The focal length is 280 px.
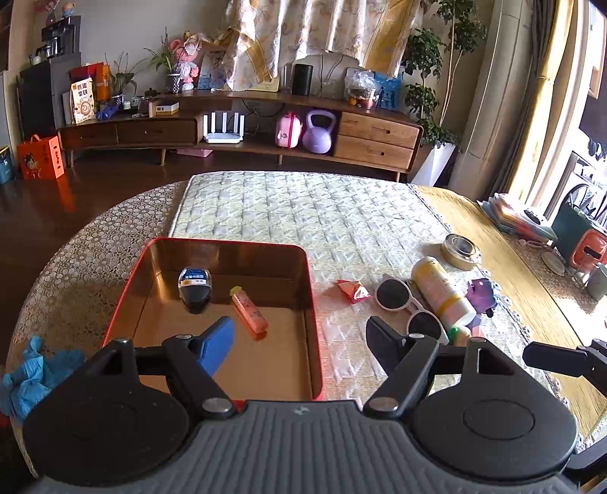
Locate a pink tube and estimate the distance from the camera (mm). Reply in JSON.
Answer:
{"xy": [249, 310], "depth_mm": 291}

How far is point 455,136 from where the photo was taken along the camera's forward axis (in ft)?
5.184

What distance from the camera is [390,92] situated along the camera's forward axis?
5.404 ft

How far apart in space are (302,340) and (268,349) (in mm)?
37

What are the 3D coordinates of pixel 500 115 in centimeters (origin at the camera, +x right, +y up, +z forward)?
(126.4, 87.3, 131.1)

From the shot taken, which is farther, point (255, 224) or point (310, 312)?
point (255, 224)

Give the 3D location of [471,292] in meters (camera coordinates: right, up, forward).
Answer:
(0.243, -0.055, 0.348)

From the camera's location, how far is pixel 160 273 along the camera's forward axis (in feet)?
1.051

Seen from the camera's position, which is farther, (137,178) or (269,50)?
(137,178)

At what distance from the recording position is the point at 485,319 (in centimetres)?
34.8

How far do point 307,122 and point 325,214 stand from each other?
1295mm

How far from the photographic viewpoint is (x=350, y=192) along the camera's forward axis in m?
0.583

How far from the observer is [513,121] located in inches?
51.39

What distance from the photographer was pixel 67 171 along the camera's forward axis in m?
1.528

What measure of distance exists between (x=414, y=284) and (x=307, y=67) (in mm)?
1662

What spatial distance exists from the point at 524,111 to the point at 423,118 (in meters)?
0.712

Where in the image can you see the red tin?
(310, 316)

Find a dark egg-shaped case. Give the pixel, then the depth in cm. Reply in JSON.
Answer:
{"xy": [194, 285], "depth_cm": 30.3}

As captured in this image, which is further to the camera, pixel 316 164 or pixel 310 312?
pixel 316 164

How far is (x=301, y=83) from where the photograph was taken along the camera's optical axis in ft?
5.193
